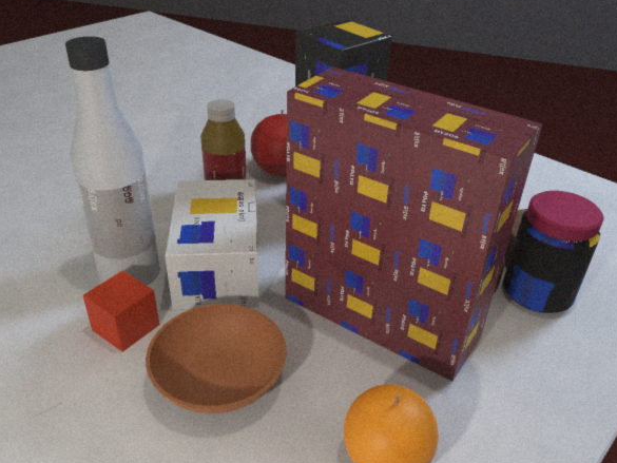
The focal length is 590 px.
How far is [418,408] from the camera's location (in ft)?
1.317

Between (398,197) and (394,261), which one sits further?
(394,261)

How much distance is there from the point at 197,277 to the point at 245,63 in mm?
636

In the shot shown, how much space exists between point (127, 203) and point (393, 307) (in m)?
0.247

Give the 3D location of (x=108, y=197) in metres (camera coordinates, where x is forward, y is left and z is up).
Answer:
(0.510, 0.172, 0.029)

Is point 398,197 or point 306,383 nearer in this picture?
point 398,197

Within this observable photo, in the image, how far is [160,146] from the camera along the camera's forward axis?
811 mm

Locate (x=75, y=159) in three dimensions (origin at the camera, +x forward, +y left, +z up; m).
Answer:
(0.496, 0.195, 0.060)

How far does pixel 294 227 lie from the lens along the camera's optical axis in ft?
1.690

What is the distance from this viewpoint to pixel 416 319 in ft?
1.588

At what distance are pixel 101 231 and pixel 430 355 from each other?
0.307 metres

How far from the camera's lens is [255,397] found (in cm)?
43.9

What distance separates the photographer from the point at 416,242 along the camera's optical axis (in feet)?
1.462

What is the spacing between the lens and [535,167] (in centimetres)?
79.4

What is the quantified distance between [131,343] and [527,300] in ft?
1.192

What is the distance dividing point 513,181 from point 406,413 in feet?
0.560

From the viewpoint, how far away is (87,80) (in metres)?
0.464

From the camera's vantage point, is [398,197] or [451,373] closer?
[398,197]

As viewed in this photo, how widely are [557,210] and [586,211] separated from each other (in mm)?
26

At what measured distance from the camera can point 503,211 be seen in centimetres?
41.1

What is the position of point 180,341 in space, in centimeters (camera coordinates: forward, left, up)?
(50.4, 10.9, -9.3)
